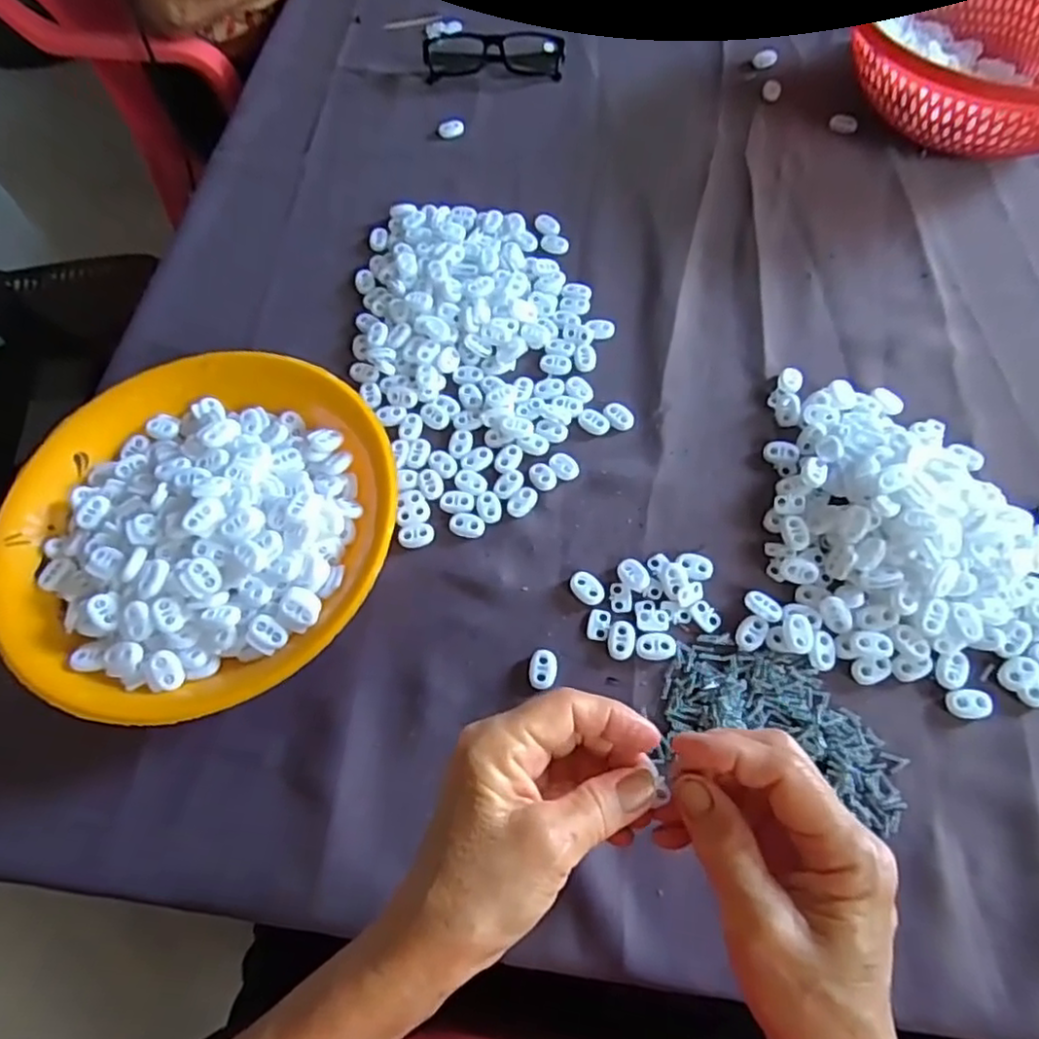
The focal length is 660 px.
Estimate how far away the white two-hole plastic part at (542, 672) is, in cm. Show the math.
Edge pixels: (542, 649), (542, 691)
Physical size ≈ 2.4 cm
Size in the image = 691 - 649 = 42 px
Distance = focal length * physical size / size in the image = 660 * 2.4 / 42 = 37.7 cm
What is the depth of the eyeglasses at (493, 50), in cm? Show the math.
Edge pixels: (422, 57), (564, 54)
Physical size ≈ 13.4 cm
Size in the image = sqrt((564 - 422)^2 + (57 - 54)^2) = 142 px
Distance = focal length * physical size / size in the image = 660 * 13.4 / 142 = 62.3 cm
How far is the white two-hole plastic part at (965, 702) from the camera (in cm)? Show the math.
Edge pixels: (945, 704), (992, 704)
Physical size ≈ 2.6 cm
Size in the image = 992 - 945 = 47 px
Distance = focal length * physical size / size in the image = 660 * 2.6 / 47 = 36.5 cm
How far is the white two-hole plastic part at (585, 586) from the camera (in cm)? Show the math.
Edge pixels: (573, 574), (601, 602)
Physical size ≈ 2.4 cm
Size in the image = sqrt((601 - 573)^2 + (602 - 574)^2) = 40 px
Distance = focal length * physical size / size in the image = 660 * 2.4 / 40 = 39.6 cm
